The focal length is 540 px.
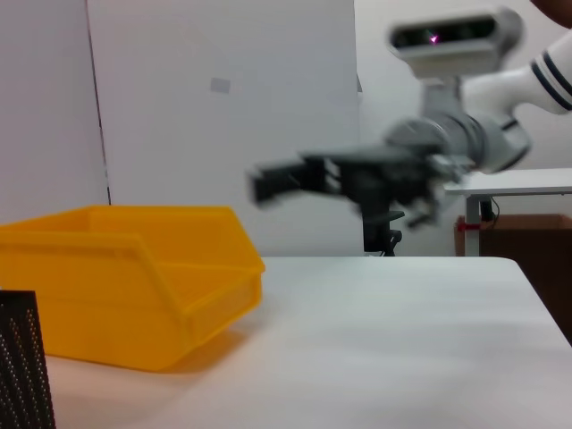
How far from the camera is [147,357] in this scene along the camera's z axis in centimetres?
45.0

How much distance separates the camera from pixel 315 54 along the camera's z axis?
77.6cm

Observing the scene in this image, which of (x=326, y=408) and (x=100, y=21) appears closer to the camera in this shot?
(x=326, y=408)

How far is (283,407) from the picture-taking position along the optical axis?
0.390m

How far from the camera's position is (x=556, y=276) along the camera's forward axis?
7.108 feet

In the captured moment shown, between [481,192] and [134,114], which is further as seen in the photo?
[481,192]

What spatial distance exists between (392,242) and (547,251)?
0.691 m

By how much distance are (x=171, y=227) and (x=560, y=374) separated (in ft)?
1.220

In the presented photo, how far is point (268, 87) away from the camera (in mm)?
797

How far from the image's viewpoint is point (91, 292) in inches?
17.98

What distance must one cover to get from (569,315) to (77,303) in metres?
2.186

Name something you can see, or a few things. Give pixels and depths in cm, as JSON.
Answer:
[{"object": "pen holder", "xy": [20, 365], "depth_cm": 30.7}, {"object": "trash can", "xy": [134, 278], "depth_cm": 43.0}]

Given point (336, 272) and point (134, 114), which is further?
point (134, 114)

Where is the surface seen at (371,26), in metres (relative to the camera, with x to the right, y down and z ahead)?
(0.451, -0.943, 2.710)

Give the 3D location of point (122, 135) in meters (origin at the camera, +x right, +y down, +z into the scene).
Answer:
(-0.245, -0.127, 0.852)

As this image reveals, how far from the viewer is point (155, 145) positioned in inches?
33.30

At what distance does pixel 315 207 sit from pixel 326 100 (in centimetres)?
15.9

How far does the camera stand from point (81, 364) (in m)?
0.487
